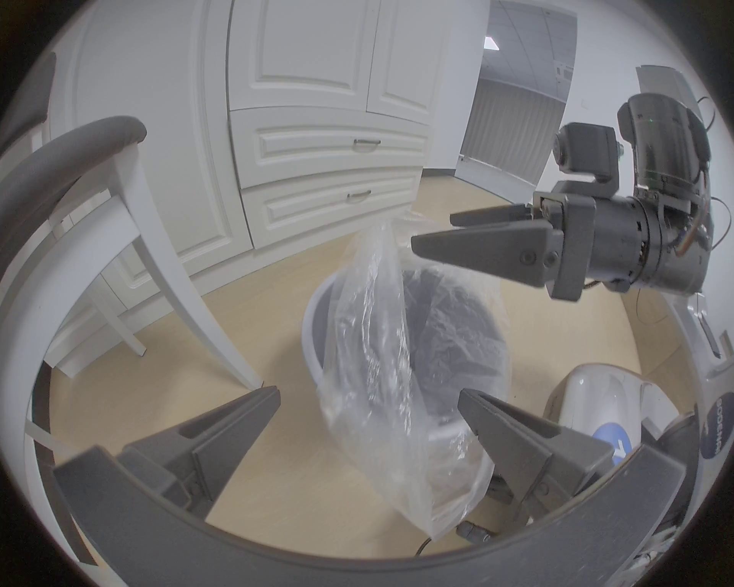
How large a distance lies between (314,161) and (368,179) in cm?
24.0

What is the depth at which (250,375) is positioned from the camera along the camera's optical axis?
0.30 m

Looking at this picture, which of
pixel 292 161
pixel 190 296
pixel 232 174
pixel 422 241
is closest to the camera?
pixel 422 241

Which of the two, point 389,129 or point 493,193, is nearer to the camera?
point 389,129

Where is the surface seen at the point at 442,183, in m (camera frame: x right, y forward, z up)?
(0.740, 1.701, 1.079)

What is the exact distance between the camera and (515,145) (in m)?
3.85

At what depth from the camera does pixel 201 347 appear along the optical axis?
0.38m

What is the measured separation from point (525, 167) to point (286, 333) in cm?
694.9

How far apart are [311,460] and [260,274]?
0.52 m

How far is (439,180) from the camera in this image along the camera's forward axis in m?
1.77

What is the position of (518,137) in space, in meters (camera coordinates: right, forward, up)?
(4.180, 3.669, 4.316)

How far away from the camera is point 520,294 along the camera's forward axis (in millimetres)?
641

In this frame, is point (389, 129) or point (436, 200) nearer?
point (389, 129)

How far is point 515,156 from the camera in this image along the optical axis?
13.177 ft

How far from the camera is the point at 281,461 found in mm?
260

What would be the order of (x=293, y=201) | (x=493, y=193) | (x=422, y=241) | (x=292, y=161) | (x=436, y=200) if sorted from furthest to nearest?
1. (x=493, y=193)
2. (x=436, y=200)
3. (x=293, y=201)
4. (x=292, y=161)
5. (x=422, y=241)

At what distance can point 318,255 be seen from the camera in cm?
67.0

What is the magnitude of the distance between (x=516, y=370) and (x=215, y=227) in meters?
0.85

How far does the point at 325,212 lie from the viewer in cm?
62.8

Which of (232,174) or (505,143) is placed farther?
(505,143)

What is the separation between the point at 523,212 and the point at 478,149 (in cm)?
679.2

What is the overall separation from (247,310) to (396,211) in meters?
0.77

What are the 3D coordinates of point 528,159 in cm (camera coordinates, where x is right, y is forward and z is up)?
(452.4, 386.7, 376.5)
